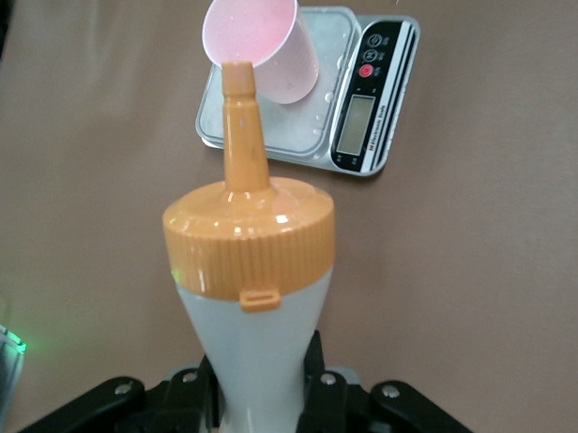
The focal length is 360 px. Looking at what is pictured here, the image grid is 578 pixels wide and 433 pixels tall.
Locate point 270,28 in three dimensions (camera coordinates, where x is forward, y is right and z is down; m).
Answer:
(0.261, -0.013, -0.135)

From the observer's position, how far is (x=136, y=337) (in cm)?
42.1

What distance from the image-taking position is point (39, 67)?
0.582 m

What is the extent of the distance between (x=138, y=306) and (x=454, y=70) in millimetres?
414

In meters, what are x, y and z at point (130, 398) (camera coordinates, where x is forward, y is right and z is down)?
(0.106, -0.047, 0.054)

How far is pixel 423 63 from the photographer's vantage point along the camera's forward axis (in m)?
0.330

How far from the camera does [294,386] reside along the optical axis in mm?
119

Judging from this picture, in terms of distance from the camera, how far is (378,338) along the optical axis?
12.23 inches

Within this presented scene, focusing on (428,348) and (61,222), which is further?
(61,222)

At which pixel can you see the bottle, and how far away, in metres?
(250, 246), 0.089 metres

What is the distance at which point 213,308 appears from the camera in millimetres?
97

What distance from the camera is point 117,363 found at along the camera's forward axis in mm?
427

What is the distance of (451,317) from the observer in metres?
0.290

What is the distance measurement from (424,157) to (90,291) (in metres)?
0.426

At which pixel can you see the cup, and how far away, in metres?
(264, 39), 0.264 metres

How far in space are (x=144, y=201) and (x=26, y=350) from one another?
0.911ft

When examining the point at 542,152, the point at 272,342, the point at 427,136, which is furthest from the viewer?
the point at 427,136

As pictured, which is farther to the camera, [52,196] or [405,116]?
[52,196]

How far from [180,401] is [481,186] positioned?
280 millimetres
